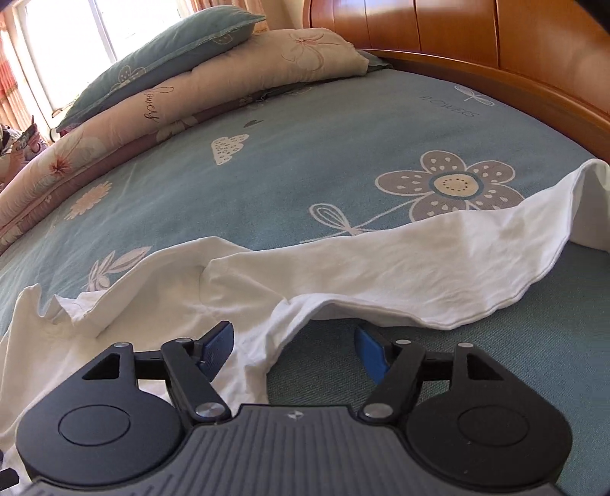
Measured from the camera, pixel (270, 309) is 7.4 in away.
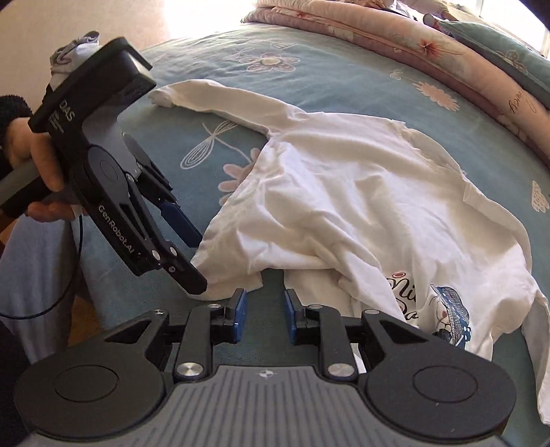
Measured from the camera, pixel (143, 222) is 6.6 in away.
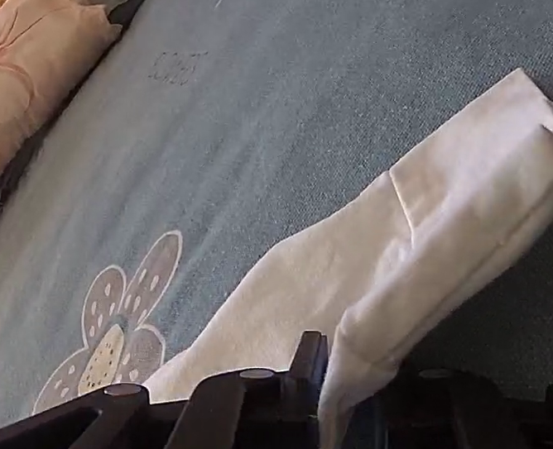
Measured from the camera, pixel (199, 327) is 8.6 in away.
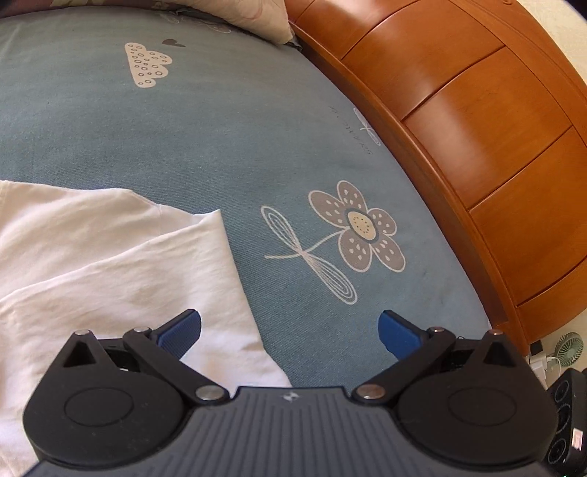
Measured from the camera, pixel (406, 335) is 4.3 in away.
